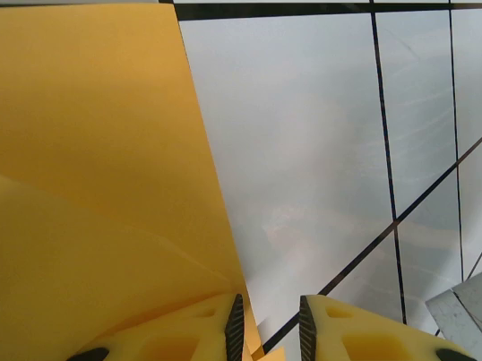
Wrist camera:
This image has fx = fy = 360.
The lateral move that lines the hand up with the paper near (89, 142) is 3.5cm to the left.
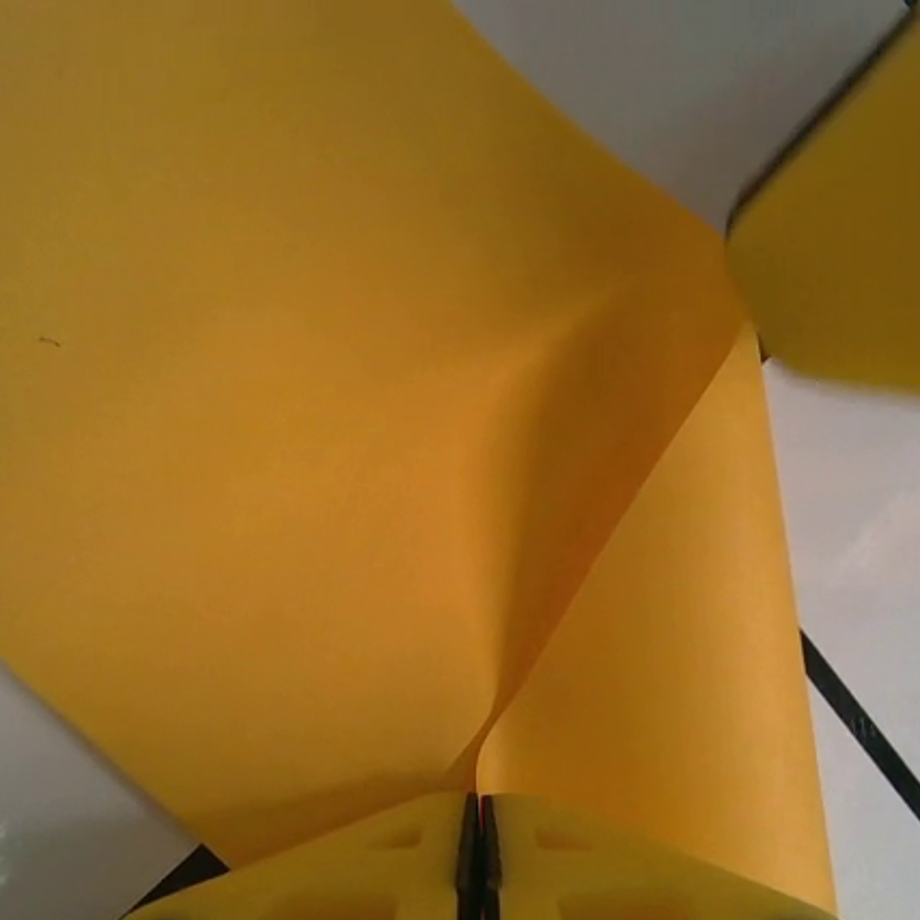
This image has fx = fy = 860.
The lateral move that lines the hand up with the paper near (255, 408) is 2.5cm to the left.
